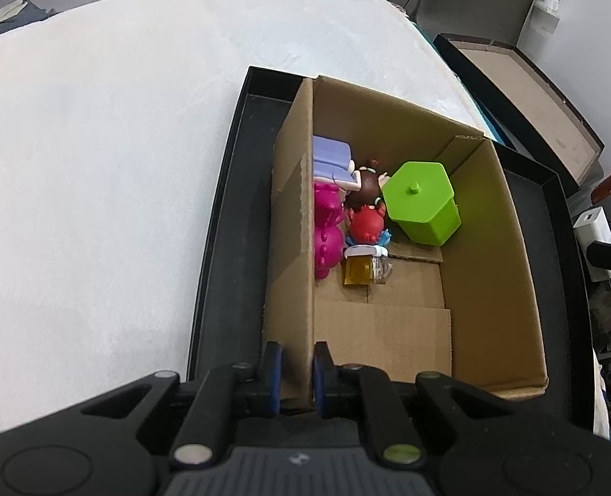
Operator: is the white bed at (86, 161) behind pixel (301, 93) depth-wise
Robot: yes
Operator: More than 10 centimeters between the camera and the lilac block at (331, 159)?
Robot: yes
